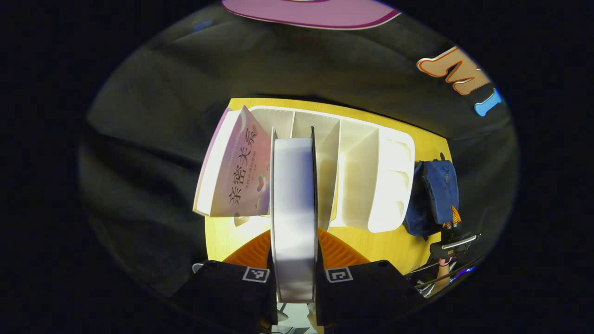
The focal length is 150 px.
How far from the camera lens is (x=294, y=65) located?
0.24 m

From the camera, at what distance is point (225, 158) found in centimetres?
14.6

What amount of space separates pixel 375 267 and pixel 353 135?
11.07 inches

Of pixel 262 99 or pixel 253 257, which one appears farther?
pixel 262 99

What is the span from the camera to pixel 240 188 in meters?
0.18

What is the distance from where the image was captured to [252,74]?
260 millimetres

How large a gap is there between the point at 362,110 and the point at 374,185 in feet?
1.06

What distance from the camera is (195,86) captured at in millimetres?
230

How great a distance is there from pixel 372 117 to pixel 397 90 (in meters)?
0.17

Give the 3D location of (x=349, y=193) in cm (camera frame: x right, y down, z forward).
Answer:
(12.8, 6.5, 34.9)

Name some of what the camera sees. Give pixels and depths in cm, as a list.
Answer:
- thick book (293,214): 10.7 cm
- pink book (239,174): 17.4 cm
- white bookshelf (366,180): 27.7 cm

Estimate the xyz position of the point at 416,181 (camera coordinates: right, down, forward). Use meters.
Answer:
(0.394, 0.039, 0.376)

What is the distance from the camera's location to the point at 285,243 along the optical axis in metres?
0.10

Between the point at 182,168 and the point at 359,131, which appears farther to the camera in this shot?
the point at 182,168

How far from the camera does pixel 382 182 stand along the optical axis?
24.6cm

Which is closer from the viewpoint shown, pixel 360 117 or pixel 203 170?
pixel 203 170

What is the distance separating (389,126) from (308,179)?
1.641 feet

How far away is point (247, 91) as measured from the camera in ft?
1.10
